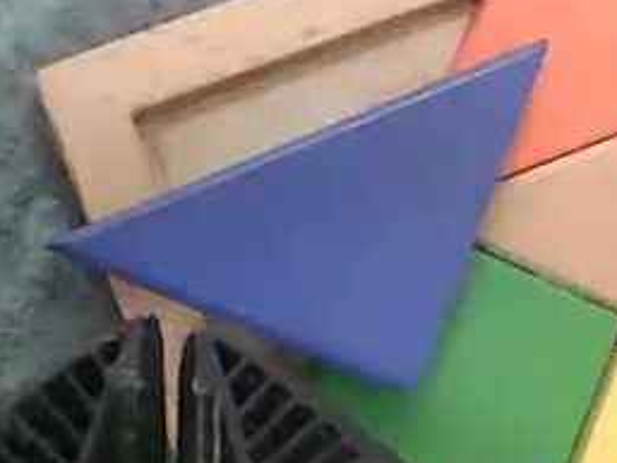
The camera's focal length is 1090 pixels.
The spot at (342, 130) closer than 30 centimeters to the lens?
yes
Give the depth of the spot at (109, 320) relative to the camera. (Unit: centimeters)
14.7 centimeters
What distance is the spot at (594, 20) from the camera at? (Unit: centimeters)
15.3 centimeters
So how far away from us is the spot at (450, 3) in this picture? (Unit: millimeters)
152 millimeters
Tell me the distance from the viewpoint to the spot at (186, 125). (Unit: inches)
5.8 inches
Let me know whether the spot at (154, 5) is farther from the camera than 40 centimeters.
no
